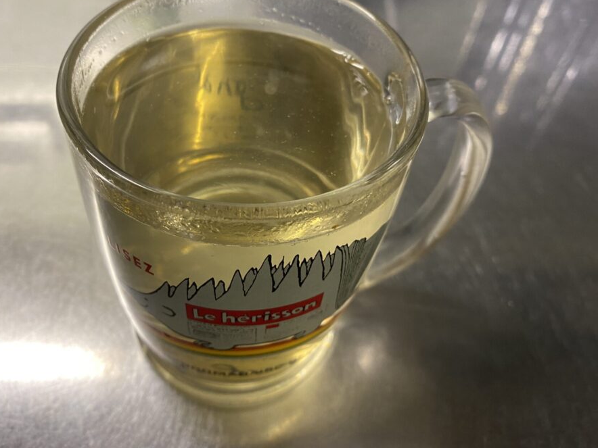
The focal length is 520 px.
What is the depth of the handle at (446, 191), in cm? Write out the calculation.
Opposite edges: (440, 78), (371, 287)
Actual span ≈ 6.3 cm
Apparent span = √((440 - 371)² + (287 - 78)²) = 220 px
Depth = focal length · actual span / apparent span = 520 · 6.3 / 220 = 14.9 cm
